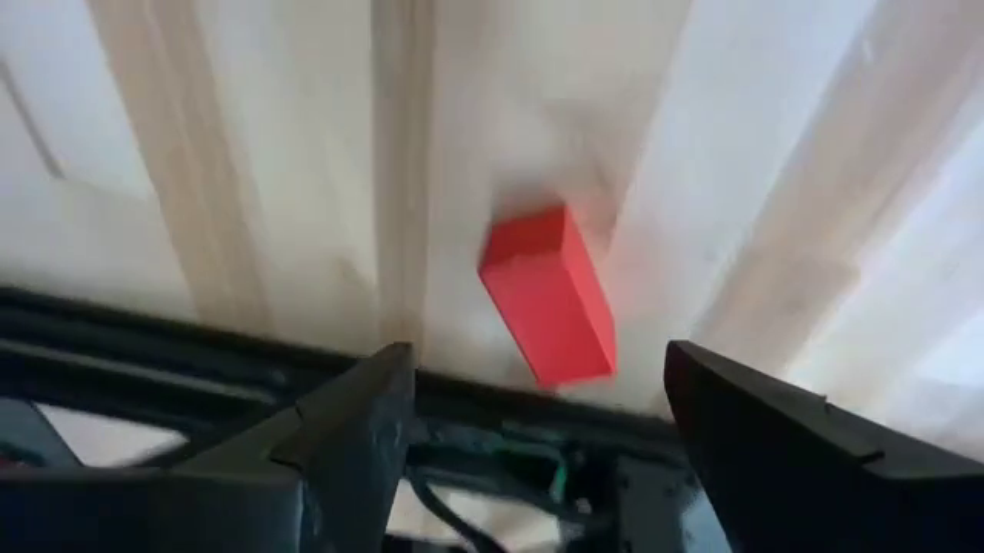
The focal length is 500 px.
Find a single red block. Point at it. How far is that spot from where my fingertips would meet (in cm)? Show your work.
Where the fingertips would meet: pixel (546, 365), depth: about 10.9 cm
Single red block: pixel (549, 295), depth: about 16.2 cm
Forward = object depth - fingertip depth = 16.2 - 10.9 = 5.3 cm
Right of the fingertips: about 0.6 cm
Down from the fingertips: about -1.3 cm
Straight-line distance = sqrt(forward^2 + right^2 + down^2) = sqrt(5.3^2 + 0.6^2 + (-1.3)^2) = 5.5 cm
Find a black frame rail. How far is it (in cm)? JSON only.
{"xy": [183, 369], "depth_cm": 24.2}
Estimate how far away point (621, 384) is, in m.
0.23
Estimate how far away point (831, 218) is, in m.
0.16
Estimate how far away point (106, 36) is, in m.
0.15
